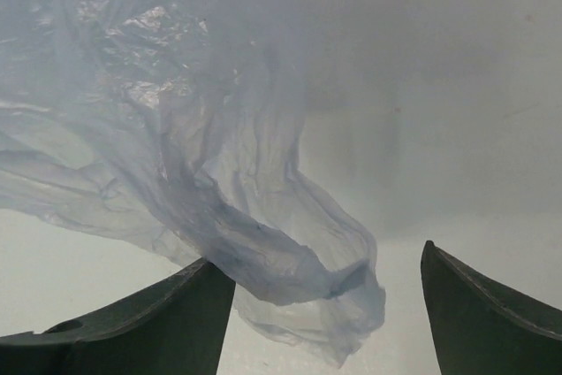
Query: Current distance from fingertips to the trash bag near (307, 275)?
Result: I'd put it at 11 millimetres.
